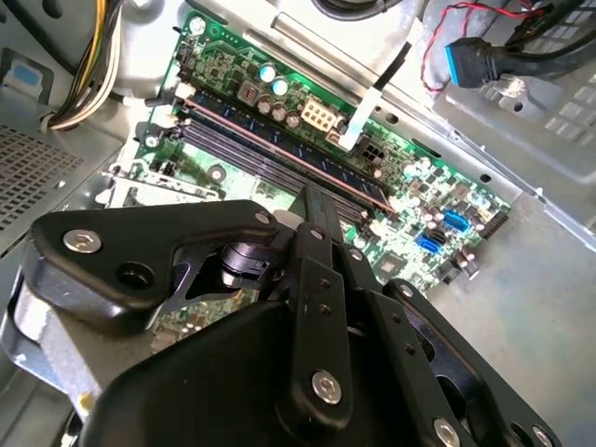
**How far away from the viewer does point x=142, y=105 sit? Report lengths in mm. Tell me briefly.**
Maybe 212 millimetres.

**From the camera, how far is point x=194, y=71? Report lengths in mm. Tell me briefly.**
Somewhere near 206 millimetres.

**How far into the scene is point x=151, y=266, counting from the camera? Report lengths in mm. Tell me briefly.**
Around 74 millimetres.

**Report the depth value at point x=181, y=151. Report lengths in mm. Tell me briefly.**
Approximately 230 millimetres.

